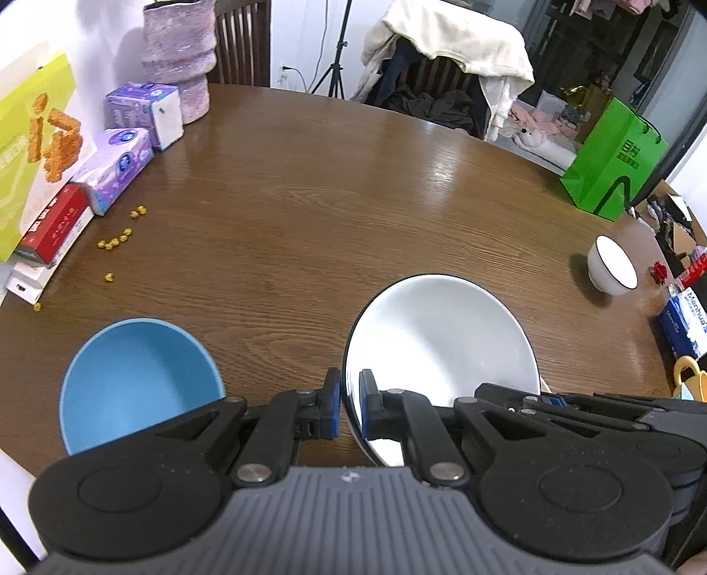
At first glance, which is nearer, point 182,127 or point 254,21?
point 182,127

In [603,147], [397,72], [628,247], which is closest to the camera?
[603,147]

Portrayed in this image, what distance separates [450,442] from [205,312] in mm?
313

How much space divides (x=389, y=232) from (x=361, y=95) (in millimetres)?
1096

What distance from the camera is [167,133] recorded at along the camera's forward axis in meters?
0.436

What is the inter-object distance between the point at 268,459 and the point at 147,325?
233 millimetres

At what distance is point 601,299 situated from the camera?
18.51 inches

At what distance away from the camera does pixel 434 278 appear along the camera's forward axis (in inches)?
7.05

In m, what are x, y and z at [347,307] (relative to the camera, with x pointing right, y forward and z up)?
(-0.004, 0.364, -0.013)

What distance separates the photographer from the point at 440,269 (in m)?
0.420

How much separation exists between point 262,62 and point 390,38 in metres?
0.493

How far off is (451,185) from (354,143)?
18.5 cm

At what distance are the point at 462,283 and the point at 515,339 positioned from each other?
0.158 ft

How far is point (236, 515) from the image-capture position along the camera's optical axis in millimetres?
45

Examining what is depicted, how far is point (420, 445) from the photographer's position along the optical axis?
0.069m

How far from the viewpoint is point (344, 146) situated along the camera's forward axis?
1.733ft

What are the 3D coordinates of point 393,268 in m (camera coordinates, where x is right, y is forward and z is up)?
(0.052, 0.405, 0.033)

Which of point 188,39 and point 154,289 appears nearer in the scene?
point 154,289

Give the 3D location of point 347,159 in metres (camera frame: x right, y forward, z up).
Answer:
(-0.006, 0.509, 0.222)

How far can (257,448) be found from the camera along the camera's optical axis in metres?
0.067

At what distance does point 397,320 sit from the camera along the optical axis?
18.2 cm

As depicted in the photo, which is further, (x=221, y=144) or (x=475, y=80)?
(x=475, y=80)

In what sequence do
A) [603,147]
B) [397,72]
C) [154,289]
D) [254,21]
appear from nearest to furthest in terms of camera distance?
[154,289] < [603,147] < [254,21] < [397,72]
